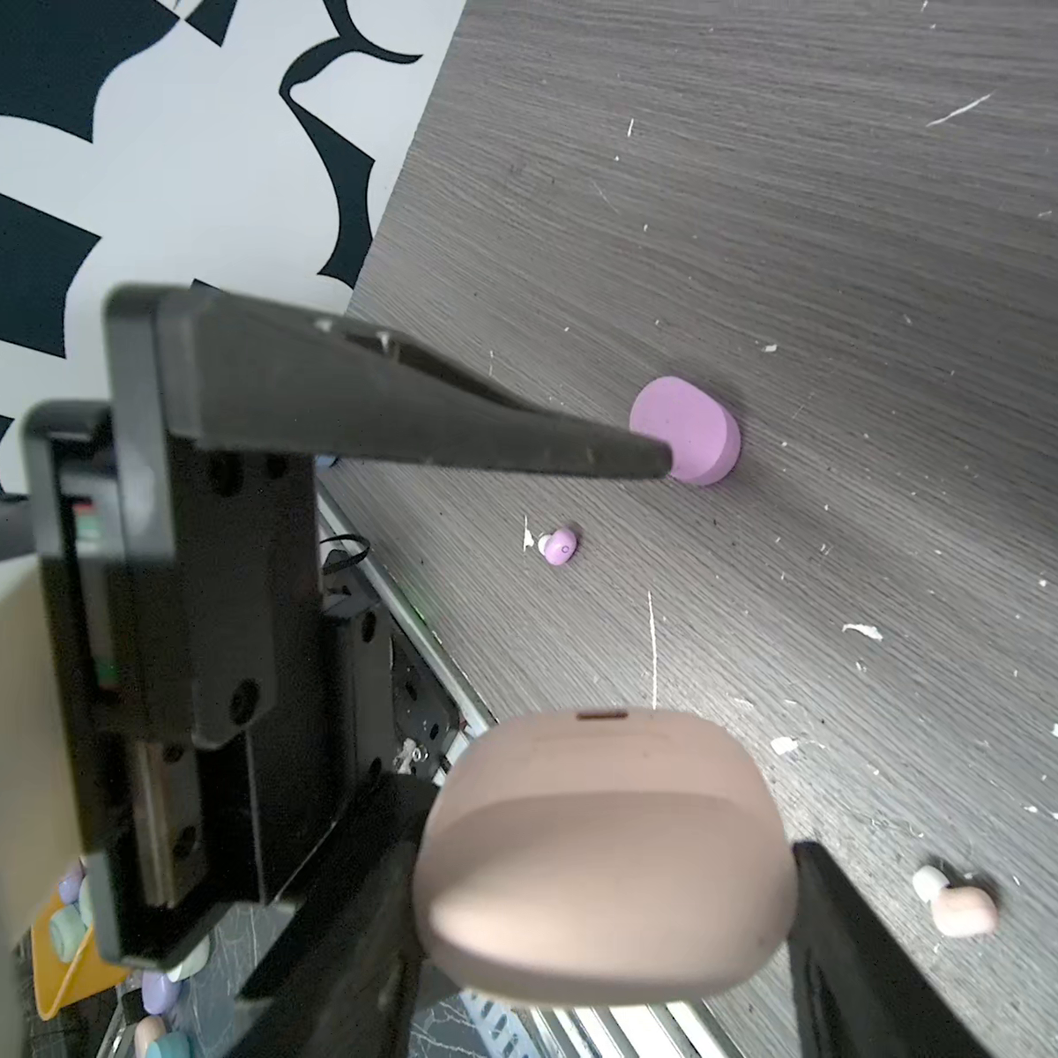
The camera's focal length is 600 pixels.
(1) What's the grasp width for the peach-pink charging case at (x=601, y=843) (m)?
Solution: 0.055 meters.
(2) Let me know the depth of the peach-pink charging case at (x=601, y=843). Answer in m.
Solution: 0.086 meters.
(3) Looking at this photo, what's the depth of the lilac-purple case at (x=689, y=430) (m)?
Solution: 0.289 meters.
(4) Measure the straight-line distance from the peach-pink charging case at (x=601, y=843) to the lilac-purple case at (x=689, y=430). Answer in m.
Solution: 0.225 meters.
